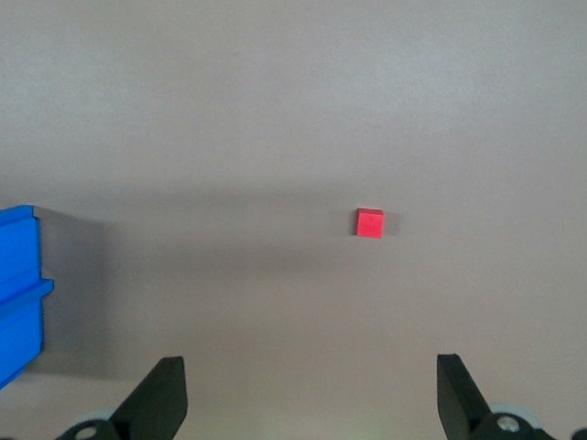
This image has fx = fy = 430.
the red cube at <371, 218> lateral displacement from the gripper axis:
Right by 59 millimetres
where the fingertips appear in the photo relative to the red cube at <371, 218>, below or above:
Below
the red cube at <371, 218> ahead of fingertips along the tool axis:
440 millimetres
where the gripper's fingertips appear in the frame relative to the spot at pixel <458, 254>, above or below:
Below
